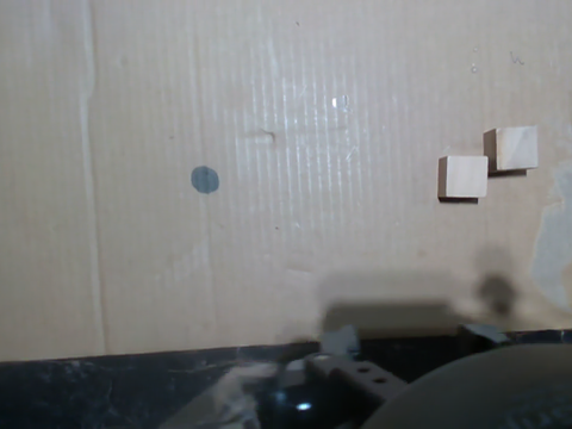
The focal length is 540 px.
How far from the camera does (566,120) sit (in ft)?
1.34

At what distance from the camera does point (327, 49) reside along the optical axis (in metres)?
0.42

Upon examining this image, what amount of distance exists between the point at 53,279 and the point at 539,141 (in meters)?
0.39

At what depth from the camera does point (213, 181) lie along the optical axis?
1.395 feet

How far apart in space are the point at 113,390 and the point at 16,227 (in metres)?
0.15

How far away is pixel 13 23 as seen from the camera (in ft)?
1.41

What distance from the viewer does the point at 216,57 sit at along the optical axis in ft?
1.39

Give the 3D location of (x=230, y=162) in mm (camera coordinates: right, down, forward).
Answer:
(-43, -40, 424)

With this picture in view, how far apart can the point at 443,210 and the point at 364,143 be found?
0.267 feet

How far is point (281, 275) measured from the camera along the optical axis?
42.4 cm

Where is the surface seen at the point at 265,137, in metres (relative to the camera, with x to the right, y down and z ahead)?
(-0.016, -0.060, 0.422)

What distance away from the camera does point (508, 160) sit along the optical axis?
1.251ft

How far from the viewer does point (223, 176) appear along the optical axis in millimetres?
425

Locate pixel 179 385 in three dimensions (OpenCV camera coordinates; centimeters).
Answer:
(-8.4, 13.5, 43.0)

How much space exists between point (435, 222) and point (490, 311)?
82 mm

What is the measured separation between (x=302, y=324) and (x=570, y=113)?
0.869ft

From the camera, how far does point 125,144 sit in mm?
428

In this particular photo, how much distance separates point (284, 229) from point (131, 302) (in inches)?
5.22
